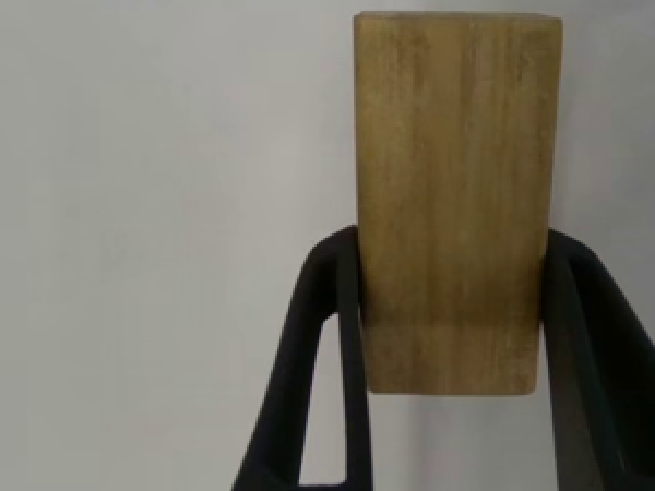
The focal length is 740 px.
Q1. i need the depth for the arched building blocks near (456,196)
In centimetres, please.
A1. 11.2

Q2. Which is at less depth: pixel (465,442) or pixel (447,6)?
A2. pixel (447,6)

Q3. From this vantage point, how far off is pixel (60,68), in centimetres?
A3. 18.1

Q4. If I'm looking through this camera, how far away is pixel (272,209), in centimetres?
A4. 18.0

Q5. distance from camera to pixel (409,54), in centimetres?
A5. 10.7

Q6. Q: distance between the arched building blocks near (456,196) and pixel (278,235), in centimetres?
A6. 7.7

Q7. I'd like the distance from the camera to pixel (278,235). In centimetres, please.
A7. 18.2

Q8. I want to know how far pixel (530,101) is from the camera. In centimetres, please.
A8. 10.7

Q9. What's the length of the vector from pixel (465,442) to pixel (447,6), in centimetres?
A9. 10.7

